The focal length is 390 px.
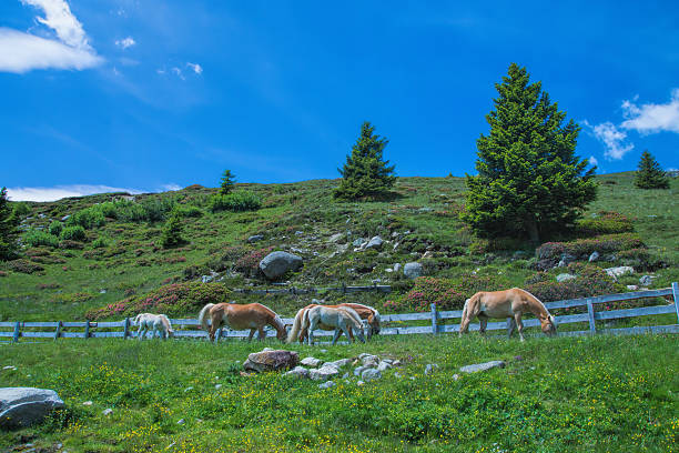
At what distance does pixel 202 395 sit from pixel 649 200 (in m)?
46.1

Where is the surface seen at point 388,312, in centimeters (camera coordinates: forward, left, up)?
(1950, -249, -433)

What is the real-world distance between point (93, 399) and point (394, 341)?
7.94 meters

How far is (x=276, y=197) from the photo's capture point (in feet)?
212

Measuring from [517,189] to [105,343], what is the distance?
24.2m

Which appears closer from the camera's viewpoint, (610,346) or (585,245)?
(610,346)

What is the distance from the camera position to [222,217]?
186 ft

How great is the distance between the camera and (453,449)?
557 centimetres

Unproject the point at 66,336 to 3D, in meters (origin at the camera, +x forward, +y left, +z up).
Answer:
(20.98, 14.84, -5.99)

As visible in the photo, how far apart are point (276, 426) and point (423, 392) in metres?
2.77

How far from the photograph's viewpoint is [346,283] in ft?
80.8

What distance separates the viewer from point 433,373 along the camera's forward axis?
8195mm

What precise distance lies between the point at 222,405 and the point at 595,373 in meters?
6.94

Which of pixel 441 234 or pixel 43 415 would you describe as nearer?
pixel 43 415

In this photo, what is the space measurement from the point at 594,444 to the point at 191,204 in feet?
215

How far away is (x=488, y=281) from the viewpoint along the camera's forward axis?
19750 millimetres

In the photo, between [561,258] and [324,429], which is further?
[561,258]

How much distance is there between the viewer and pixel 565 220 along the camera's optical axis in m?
26.0

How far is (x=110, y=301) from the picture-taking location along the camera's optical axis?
98.2ft

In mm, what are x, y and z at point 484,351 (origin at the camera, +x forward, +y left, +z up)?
(9273, -3471, -2992)

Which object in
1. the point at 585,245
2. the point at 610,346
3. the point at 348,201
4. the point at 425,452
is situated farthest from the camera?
the point at 348,201

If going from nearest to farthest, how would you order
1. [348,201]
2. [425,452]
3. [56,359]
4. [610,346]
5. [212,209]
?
[425,452] → [610,346] → [56,359] → [348,201] → [212,209]

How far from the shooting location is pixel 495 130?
1096 inches
